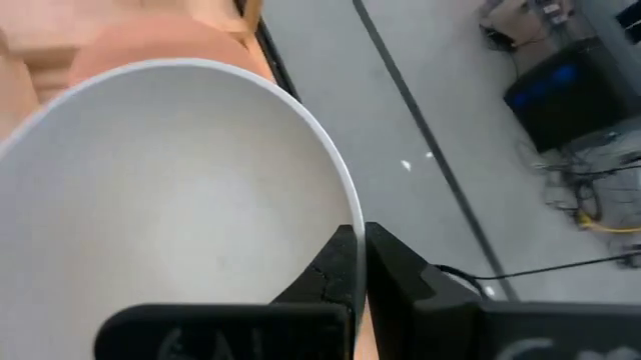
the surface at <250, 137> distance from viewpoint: 13.4 cm.
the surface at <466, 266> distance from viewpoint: 149.9 cm.
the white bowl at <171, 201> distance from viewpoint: 14.5 cm.
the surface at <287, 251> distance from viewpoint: 13.9 cm.
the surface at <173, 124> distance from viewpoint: 13.5 cm.
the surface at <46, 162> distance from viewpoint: 12.2 cm.
